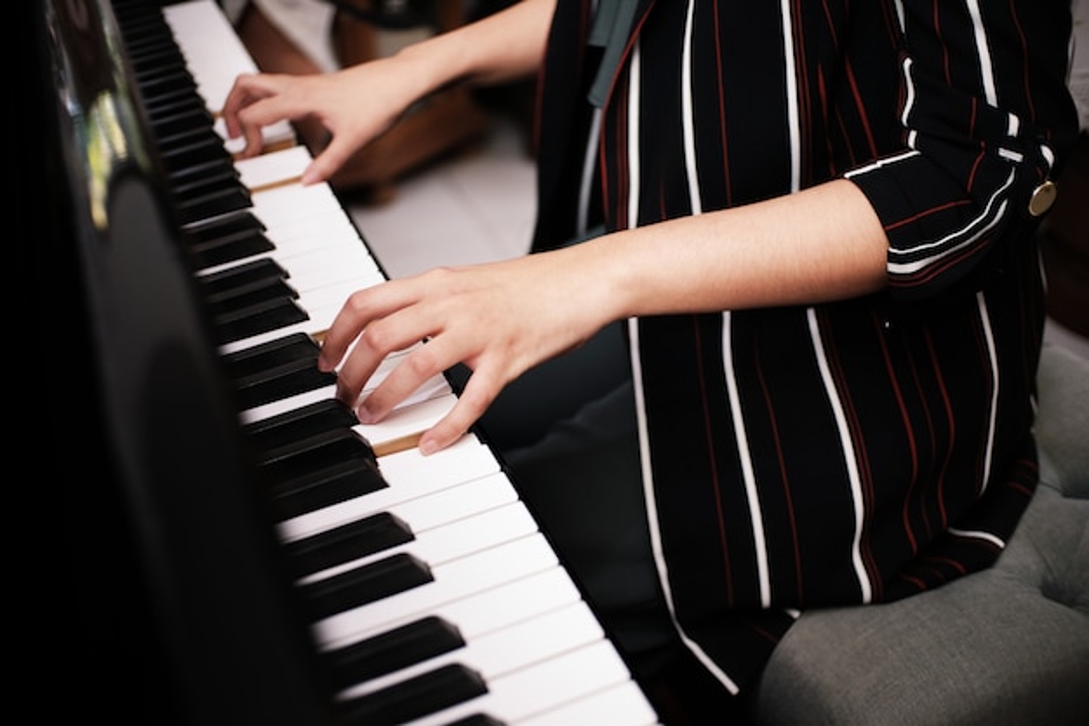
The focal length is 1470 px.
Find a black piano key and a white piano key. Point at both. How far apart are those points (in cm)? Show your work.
Black piano key: pixel (394, 650), depth ~ 75.5 cm
White piano key: pixel (507, 648), depth ~ 76.7 cm
Gap across the image ~ 5.8 cm
Depth gap = 76.7 - 75.5 = 1.2 cm
Straight-line distance = sqrt(gap across the image**2 + depth gap**2) = sqrt(5.8**2 + 1.2**2) = 5.9 cm
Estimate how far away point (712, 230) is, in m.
0.915
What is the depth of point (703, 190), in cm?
101.2
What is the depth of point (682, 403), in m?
1.034
